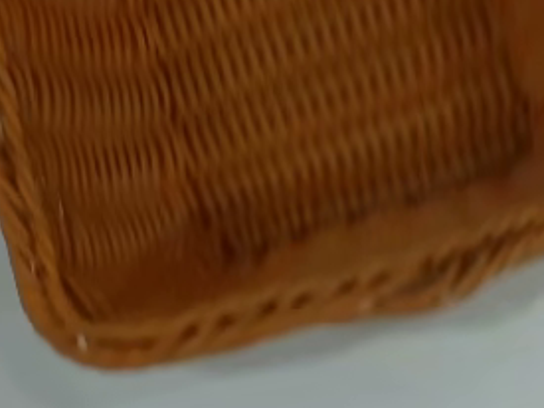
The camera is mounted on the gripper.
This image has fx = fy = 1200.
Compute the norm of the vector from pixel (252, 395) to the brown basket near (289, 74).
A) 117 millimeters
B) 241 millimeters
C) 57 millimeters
A) 117 millimeters
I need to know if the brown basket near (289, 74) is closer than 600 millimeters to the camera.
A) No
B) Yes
B) Yes
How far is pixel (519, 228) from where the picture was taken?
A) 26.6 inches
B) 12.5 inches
B) 12.5 inches
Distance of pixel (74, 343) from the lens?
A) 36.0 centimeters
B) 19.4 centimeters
A) 36.0 centimeters
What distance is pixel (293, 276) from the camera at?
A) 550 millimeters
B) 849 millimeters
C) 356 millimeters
C) 356 millimeters
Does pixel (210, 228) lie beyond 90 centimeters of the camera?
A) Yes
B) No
B) No
